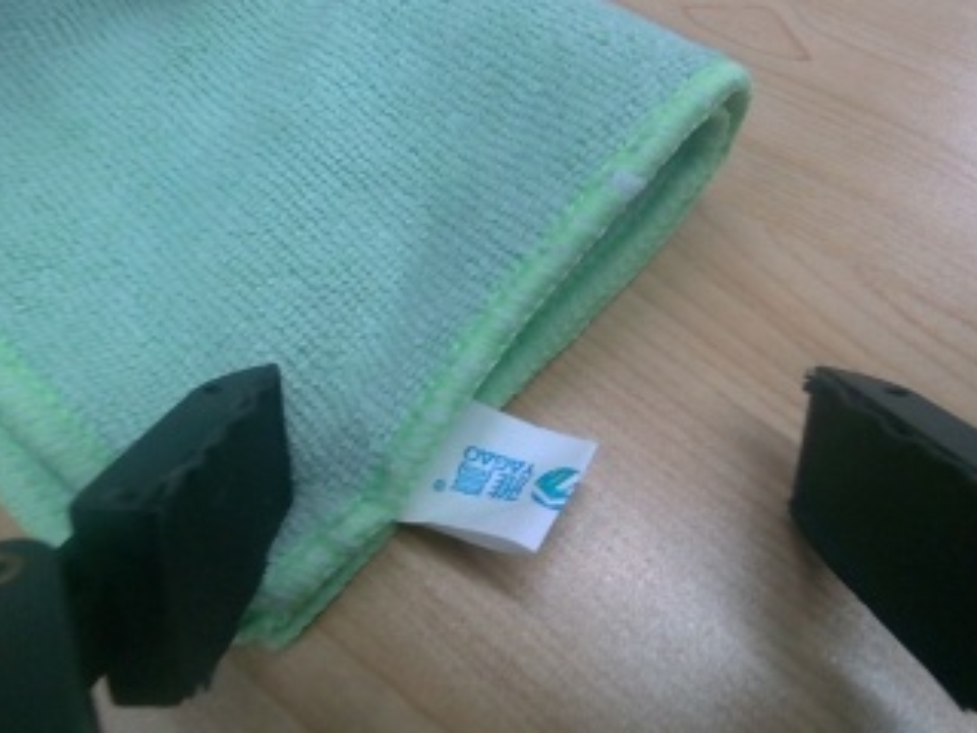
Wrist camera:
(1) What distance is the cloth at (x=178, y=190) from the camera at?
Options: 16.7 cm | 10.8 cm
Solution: 10.8 cm
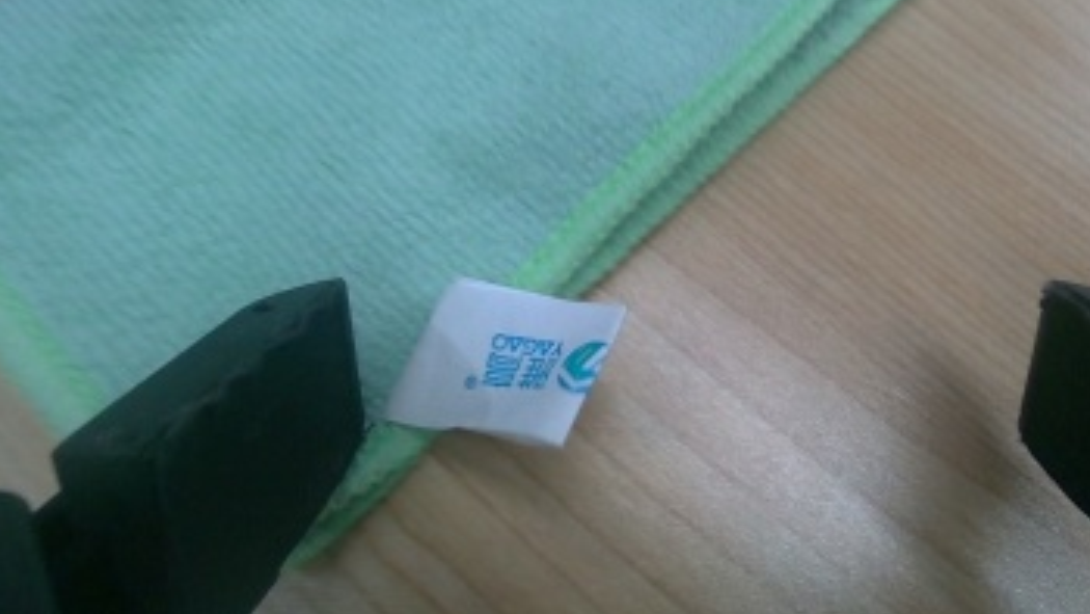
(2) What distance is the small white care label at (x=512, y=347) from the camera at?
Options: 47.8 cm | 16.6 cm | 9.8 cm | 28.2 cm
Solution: 9.8 cm
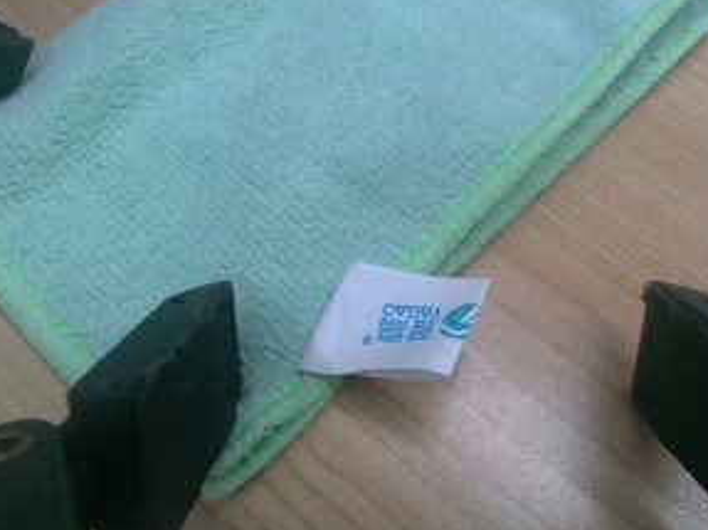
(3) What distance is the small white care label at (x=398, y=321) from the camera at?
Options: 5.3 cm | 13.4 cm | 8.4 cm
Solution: 8.4 cm
